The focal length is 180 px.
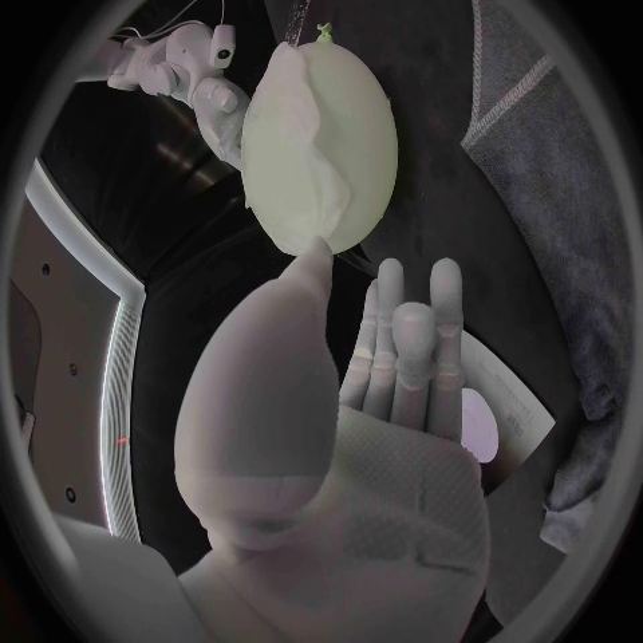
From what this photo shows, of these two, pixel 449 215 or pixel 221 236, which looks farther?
pixel 221 236

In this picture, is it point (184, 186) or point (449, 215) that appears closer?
point (449, 215)

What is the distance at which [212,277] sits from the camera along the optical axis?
2.554ft

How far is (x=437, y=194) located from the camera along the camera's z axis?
0.398 feet

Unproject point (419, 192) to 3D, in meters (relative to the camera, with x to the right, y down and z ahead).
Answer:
(0.088, -0.096, 0.138)

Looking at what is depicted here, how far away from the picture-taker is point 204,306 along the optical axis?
74.3 centimetres

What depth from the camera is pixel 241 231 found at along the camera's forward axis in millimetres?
814

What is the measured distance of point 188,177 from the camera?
687 millimetres

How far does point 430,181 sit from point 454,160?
1.14 inches

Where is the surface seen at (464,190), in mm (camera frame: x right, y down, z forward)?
(103, -78, 97)

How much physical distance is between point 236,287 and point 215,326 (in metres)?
0.163

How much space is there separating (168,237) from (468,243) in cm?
133.8

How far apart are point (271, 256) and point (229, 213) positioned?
417 millimetres

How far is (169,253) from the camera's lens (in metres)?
0.877

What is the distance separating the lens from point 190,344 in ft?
2.305

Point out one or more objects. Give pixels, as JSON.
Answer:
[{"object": "balloon", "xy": [352, 166]}]

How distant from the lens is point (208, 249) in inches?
33.14

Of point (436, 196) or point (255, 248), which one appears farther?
point (255, 248)
